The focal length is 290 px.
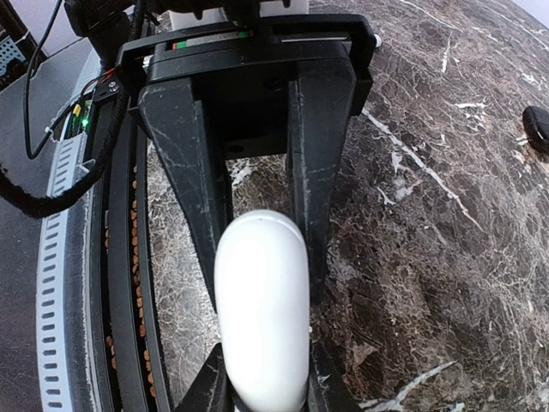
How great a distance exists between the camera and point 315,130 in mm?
85

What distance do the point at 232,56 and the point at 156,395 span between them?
20.3 centimetres

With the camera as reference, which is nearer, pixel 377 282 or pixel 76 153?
pixel 377 282

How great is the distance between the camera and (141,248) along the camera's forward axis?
0.21 meters

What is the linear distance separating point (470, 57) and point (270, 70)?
336 millimetres

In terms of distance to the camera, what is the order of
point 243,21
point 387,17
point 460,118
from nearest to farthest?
point 243,21 → point 460,118 → point 387,17

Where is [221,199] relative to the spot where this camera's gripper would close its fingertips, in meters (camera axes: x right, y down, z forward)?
(-0.015, -0.054, 0.002)

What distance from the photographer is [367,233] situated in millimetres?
192

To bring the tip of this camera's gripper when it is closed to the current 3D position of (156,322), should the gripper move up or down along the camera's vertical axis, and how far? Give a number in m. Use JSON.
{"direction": "down", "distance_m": 0.028}

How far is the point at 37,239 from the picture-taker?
0.752 ft

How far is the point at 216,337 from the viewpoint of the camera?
0.570ft

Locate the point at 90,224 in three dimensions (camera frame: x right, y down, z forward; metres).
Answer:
(-0.155, 0.016, 0.228)

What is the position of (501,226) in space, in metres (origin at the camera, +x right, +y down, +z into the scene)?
(0.180, 0.015, 0.175)

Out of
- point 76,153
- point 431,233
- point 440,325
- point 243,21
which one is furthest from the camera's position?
point 76,153

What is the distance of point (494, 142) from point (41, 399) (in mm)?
453

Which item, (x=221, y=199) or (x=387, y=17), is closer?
(x=221, y=199)

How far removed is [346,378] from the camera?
0.15 meters

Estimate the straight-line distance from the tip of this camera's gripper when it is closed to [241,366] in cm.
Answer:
3.0

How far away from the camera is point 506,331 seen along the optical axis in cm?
14.1

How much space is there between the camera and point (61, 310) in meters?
0.19

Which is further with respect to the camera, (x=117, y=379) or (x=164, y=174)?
(x=164, y=174)

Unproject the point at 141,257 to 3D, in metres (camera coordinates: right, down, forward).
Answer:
(-0.096, 0.038, 0.209)

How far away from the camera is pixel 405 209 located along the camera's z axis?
0.641 ft

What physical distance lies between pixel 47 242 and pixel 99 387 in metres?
0.15

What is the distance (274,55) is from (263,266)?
0.07m

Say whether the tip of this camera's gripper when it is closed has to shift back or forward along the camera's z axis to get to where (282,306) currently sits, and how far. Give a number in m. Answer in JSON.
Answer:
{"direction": "back", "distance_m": 0.027}

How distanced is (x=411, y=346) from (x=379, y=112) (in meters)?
0.19
